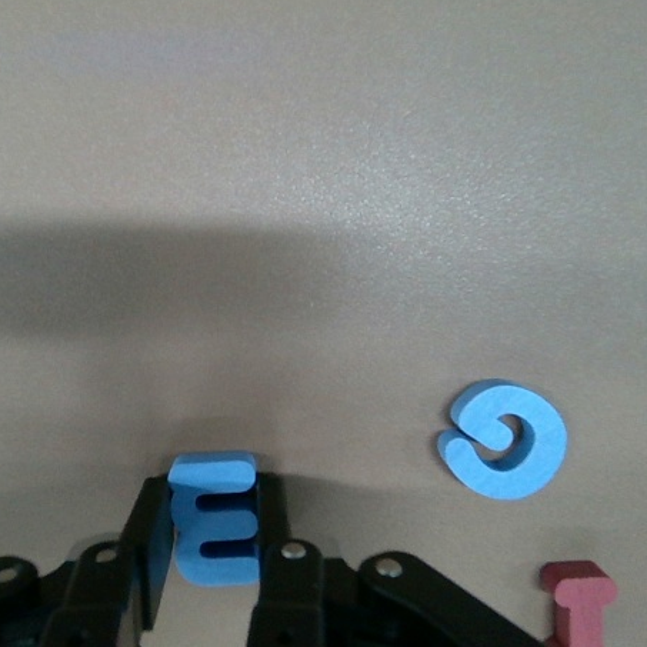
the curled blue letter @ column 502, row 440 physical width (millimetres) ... 32
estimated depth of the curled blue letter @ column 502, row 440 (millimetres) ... 148
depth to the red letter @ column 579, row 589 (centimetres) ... 15
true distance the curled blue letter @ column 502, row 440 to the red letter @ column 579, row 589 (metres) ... 0.05
